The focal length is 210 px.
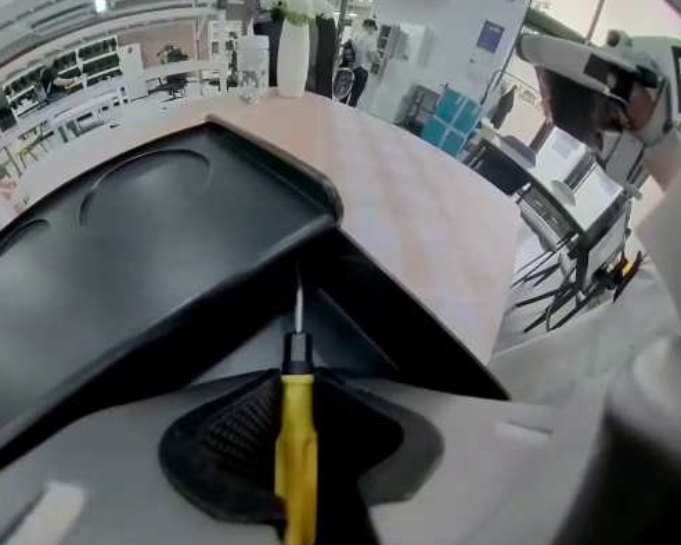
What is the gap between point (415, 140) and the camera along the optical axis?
394mm

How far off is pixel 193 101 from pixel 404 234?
55.8 centimetres

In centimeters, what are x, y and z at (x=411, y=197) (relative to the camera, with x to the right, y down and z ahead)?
(9.1, -9.3, 25.4)

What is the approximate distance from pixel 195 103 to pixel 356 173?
0.440 meters

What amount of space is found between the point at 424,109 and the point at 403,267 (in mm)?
4141

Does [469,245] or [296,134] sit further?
[296,134]

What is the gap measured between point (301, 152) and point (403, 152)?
0.613ft

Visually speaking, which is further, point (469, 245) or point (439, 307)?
point (469, 245)

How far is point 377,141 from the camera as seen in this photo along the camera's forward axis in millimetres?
334

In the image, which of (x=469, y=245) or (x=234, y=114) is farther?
(x=234, y=114)

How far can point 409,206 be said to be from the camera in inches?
9.42

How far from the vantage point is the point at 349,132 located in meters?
0.335

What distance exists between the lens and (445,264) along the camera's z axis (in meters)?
0.201

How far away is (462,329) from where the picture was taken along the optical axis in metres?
0.165

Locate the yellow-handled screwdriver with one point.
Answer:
(296, 451)

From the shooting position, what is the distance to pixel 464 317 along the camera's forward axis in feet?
0.565

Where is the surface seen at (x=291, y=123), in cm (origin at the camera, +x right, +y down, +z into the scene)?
(-7.6, -26.1, 30.9)

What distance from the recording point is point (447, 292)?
0.182 meters
